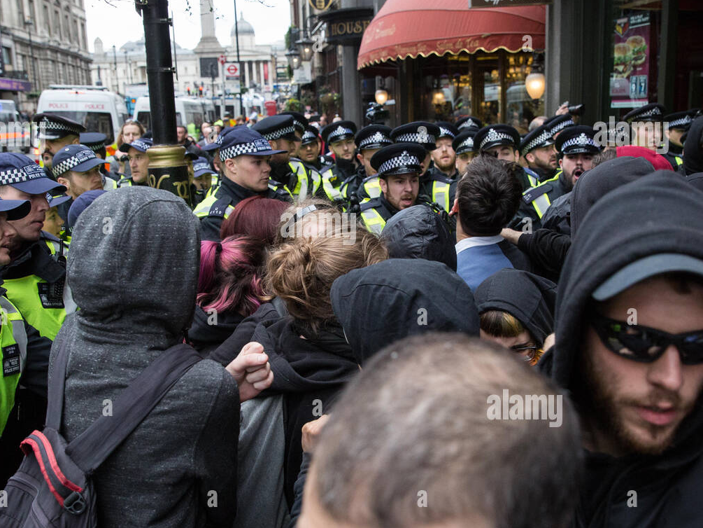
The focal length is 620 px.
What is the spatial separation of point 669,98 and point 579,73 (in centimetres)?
149

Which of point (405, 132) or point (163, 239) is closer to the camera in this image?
point (163, 239)

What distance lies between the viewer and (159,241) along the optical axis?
65.9 inches

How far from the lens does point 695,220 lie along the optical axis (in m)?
1.11

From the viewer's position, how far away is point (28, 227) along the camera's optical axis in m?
3.06

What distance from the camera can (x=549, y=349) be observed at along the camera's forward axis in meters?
1.45

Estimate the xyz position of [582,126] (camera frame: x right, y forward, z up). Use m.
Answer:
(1.93, 5.29, 1.15)

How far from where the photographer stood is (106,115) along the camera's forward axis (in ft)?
57.3

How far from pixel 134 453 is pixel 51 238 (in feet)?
8.06

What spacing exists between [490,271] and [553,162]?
350 centimetres

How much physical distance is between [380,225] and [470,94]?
11.0 m

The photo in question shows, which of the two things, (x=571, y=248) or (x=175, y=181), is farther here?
(x=175, y=181)

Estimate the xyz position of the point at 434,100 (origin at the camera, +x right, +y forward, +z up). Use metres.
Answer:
(2.25, 16.97, 4.44)

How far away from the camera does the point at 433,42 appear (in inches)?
438

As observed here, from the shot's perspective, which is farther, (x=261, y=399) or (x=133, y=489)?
(x=261, y=399)

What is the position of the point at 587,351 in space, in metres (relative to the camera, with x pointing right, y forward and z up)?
(0.46, 1.24, -0.17)

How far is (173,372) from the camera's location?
162 cm

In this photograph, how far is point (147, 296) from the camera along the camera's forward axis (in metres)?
1.66

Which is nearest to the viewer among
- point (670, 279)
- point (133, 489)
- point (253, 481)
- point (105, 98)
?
point (670, 279)

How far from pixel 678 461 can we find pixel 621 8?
348 inches

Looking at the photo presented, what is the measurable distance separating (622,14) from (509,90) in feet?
14.6

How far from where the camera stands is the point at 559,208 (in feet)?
13.7

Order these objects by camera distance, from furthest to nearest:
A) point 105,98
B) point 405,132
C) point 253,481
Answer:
point 105,98 > point 405,132 > point 253,481
